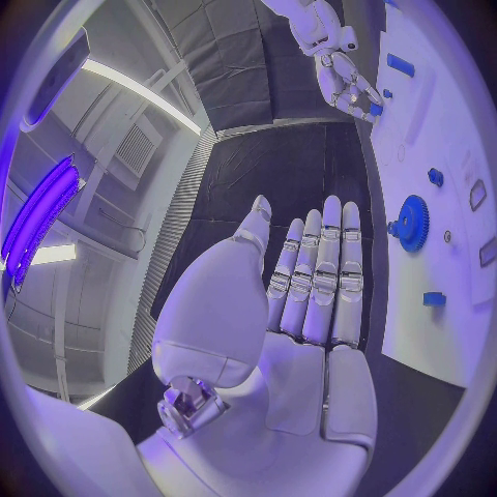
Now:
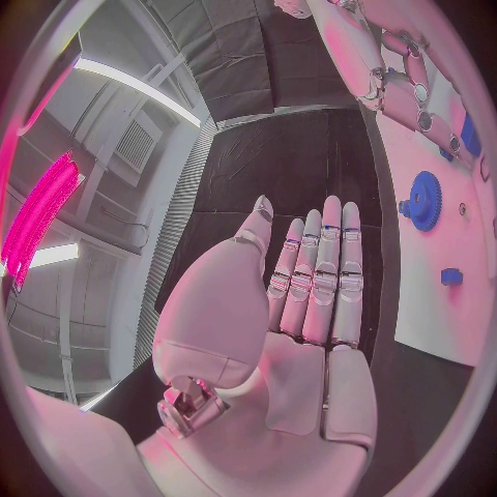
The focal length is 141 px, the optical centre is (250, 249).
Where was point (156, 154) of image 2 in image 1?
[156, 159]
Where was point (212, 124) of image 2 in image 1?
[212, 133]
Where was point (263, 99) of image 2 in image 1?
[262, 111]
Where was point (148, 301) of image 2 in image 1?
[144, 306]
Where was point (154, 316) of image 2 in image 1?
[150, 321]
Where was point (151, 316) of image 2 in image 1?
[147, 321]
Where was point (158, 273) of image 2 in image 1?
[155, 279]
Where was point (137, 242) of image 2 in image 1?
[134, 246]
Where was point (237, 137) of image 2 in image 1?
[236, 147]
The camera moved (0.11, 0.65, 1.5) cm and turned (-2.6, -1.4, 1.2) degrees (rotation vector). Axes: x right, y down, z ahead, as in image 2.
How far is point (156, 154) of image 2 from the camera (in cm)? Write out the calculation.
Match in image 1: (156, 159)
Lens distortion: too large to triangulate
Depth by eye ~ 173.4 cm
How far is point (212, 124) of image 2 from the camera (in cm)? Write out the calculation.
Match in image 1: (212, 133)
Lens distortion: too large to triangulate
Depth by eye ~ 138.2 cm
